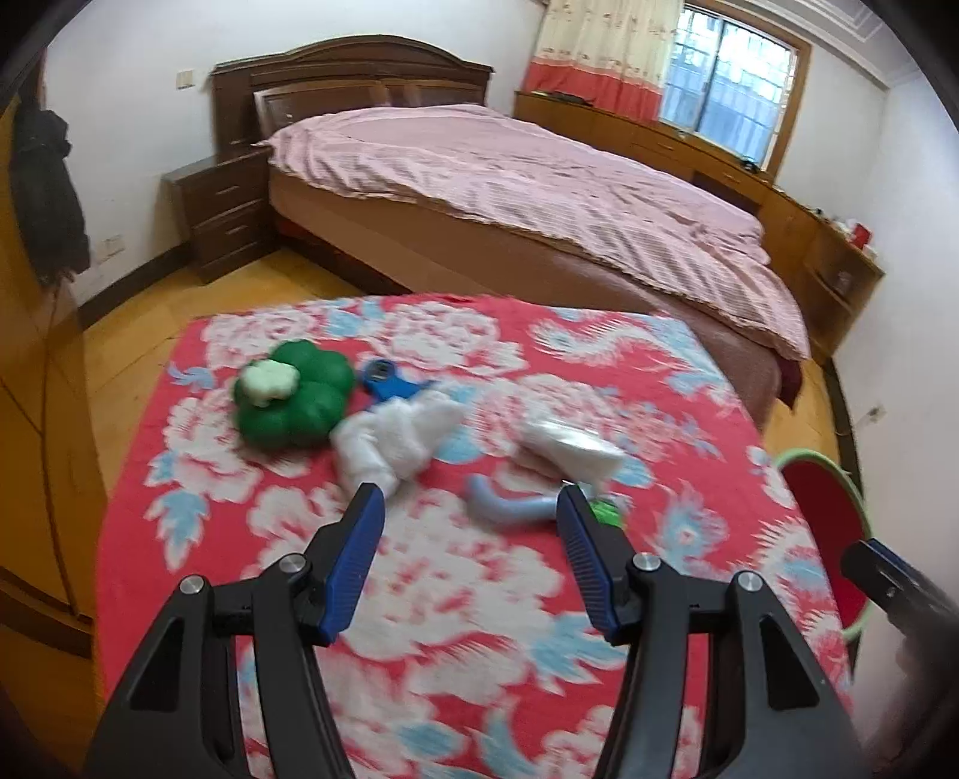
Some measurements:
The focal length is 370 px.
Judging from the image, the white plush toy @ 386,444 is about 3.2 inches long.
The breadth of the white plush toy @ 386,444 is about 1.8 inches.
